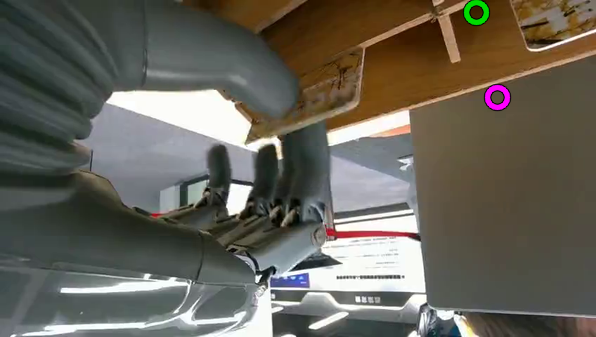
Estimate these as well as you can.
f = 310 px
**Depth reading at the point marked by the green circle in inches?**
4.9 inches.

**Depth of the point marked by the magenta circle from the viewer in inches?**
10.0 inches.

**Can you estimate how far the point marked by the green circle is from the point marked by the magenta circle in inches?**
6.3 inches.

